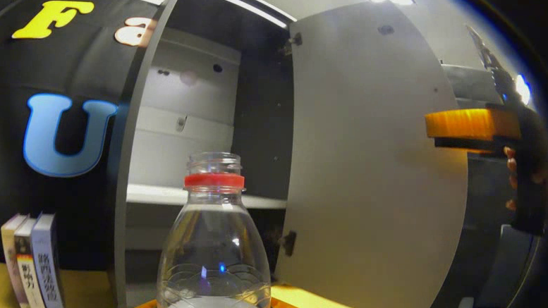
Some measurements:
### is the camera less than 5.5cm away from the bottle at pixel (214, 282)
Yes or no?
no

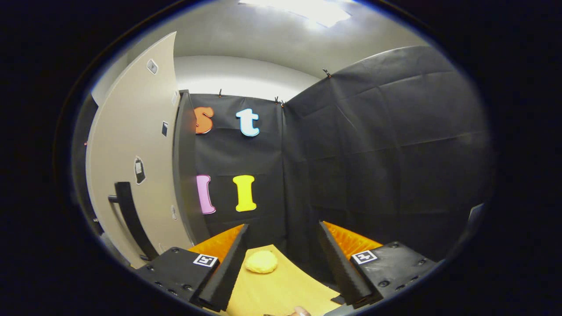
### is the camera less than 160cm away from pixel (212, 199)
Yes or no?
yes

